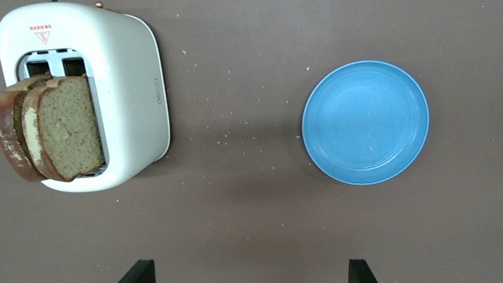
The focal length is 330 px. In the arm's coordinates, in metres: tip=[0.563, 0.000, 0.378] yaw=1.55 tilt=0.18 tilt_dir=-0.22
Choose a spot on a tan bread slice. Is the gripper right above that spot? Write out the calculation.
Tan bread slice: at (59, 117)
Going straight down, the gripper lands at: (275, 117)
Offset right in the image ≈ -0.216 m
Offset up in the image ≈ 0.044 m
Image right, in the arm's axes = (cos(yaw), sin(yaw)) = (cos(1.55), sin(1.55)) = (0.021, 1.000)
Image up, in the arm's axes = (-sin(yaw), cos(yaw)) = (-1.000, 0.021)
Move = offset right * image right + offset up * image up = -0.216 * (0.021, 1.000) + 0.044 * (-1.000, 0.021) = (-0.049, -0.215) m
Goal = tip + move = (0.563, 0.000) + (-0.049, -0.215) = (0.514, -0.215) m
Length of the move = sqrt((-0.049)^2 + (-0.215)^2) = 0.221 m
Lined up (within 0.02 m)? 0.221 >= 0.02, so no
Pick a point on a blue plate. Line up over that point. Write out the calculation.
Blue plate: at (366, 115)
Going straight down, the gripper lands at: (275, 117)
Offset right in the image ≈ 0.146 m
Offset up in the image ≈ 0.002 m
Image right, in the arm's axes = (cos(yaw), sin(yaw)) = (cos(1.55), sin(1.55)) = (0.021, 1.000)
Image up, in the arm's axes = (-sin(yaw), cos(yaw)) = (-1.000, 0.021)
Move = offset right * image right + offset up * image up = 0.146 * (0.021, 1.000) + 0.002 * (-1.000, 0.021) = (0.001, 0.146) m
Goal = tip + move = (0.563, 0.000) + (0.001, 0.146) = (0.564, 0.146) m
Length of the move = sqrt(0.001^2 + 0.146^2) = 0.146 m
Lined up before moving (within 0.02 m)? 0.146 >= 0.02, so no
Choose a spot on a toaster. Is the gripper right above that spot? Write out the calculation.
Toaster: at (61, 39)
Going straight down, the gripper lands at: (275, 117)
Offset right in the image ≈ -0.230 m
Offset up in the image ≈ 0.122 m
Image right, in the arm's axes = (cos(yaw), sin(yaw)) = (cos(1.55), sin(1.55)) = (0.021, 1.000)
Image up, in the arm's axes = (-sin(yaw), cos(yaw)) = (-1.000, 0.021)
Move = offset right * image right + offset up * image up = -0.230 * (0.021, 1.000) + 0.122 * (-1.000, 0.021) = (-0.127, -0.227) m
Goal = tip + move = (0.563, 0.000) + (-0.127, -0.227) = (0.436, -0.227) m
Length of the move = sqrt((-0.127)^2 + (-0.227)^2) = 0.260 m
Lined up (within 0.02 m)? 0.260 >= 0.02, so no
